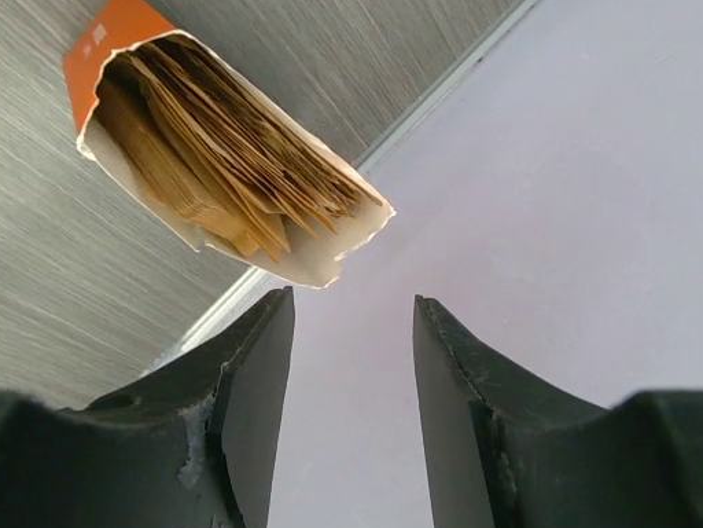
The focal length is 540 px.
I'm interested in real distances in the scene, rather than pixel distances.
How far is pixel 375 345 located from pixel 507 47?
0.276 m

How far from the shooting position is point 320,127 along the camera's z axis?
1.232 ft

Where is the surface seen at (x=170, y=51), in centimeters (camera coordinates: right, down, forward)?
(-7.8, -9.2, 22.9)

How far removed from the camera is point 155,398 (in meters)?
0.075

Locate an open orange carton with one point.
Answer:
(105, 33)

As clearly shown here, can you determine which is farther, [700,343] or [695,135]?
[695,135]

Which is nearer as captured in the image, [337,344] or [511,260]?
[511,260]

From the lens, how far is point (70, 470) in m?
0.043

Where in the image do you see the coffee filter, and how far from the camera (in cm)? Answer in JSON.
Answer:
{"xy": [228, 157], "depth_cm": 21.1}

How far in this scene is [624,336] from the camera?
282 mm

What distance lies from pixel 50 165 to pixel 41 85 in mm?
44

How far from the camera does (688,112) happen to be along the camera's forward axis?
32.8 centimetres

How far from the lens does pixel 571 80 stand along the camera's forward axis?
39.5 centimetres

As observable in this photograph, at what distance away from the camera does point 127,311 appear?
369mm

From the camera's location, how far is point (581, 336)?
29.4 centimetres

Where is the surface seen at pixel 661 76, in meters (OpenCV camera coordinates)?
(0.210, -0.127, 0.353)

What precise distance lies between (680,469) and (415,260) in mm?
355

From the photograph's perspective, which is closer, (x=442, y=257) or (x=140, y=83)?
(x=140, y=83)

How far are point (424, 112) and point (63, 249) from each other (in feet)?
0.917
